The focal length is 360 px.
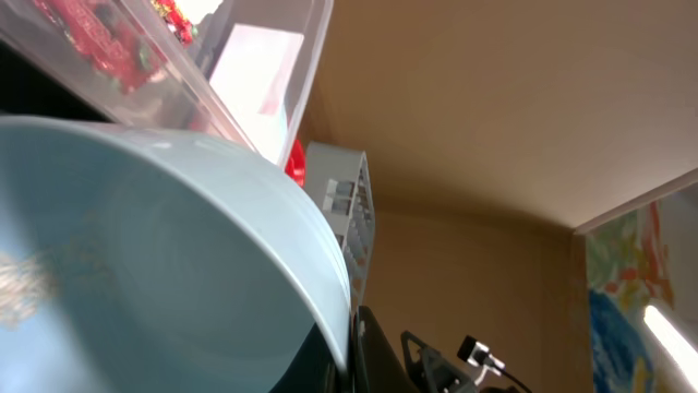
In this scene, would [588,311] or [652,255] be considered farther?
[652,255]

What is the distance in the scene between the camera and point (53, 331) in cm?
11.1

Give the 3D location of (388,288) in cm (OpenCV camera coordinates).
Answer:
(12.6, 29.4, 114.7)

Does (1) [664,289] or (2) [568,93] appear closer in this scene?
(2) [568,93]

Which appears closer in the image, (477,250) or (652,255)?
(477,250)

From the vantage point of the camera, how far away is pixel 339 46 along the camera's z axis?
1.920ft

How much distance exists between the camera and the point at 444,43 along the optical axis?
1.774 feet

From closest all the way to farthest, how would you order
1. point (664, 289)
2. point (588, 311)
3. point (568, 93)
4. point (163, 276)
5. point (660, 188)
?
point (163, 276), point (568, 93), point (660, 188), point (588, 311), point (664, 289)

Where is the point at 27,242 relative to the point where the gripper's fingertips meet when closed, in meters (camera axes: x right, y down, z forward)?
(-0.094, -0.020, 0.008)

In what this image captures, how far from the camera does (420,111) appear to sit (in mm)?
707

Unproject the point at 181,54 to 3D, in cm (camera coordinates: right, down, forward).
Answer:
(-6.1, -5.2, 12.7)

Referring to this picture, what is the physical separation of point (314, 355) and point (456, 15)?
534 millimetres

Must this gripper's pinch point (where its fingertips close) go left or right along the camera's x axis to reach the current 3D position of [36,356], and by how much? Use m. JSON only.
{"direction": "left", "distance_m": 0.094}

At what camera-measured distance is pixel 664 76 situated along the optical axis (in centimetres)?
53.1

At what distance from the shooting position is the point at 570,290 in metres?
1.073

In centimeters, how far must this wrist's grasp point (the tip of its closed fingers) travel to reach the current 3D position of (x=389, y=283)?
109.4

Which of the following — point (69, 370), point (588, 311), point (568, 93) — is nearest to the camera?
point (69, 370)

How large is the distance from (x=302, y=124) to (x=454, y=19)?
27.6 cm

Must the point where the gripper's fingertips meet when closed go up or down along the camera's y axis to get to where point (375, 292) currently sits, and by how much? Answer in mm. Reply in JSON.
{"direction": "down", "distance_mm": 270}

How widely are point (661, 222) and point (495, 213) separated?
6.403ft

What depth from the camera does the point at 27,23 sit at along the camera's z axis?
152mm

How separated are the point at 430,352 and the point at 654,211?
2.559 metres

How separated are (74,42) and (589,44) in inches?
23.64

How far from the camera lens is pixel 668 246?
86.31 inches

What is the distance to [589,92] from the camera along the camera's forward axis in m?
0.582

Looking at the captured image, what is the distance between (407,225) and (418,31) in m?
0.787

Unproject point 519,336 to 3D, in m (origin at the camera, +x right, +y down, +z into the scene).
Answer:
(0.504, 0.412, 1.043)
